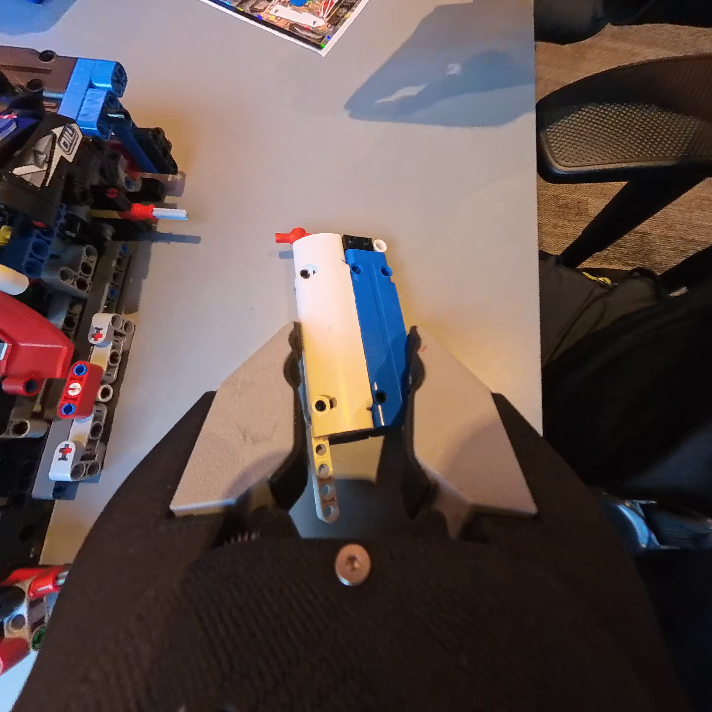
- distance camera the point at (96, 271)
I need it in inches.
- Estimated at 5.6 in.
- Hey, which is nearer the camera, the point at (587, 168) or the point at (270, 499)?
- Looks like the point at (270, 499).
- what is distance of the point at (443, 92) to the camera
I need it in inches.
- Roughly 7.7 in.
- Is the point at (541, 127) less than 3 in out from the lens?
- no
- how far away is the point at (332, 158) from the camera in this shot
I need it in inches.
- It's roughly 7.1 in from the lens.
- Depth estimate for the point at (628, 8), please. I need it in inches.
- The depth is 7.2 in.
- What's the spatial distance between the point at (96, 271) and the point at (628, 8)? I need it in inches.
- They're about 13.3 in apart.
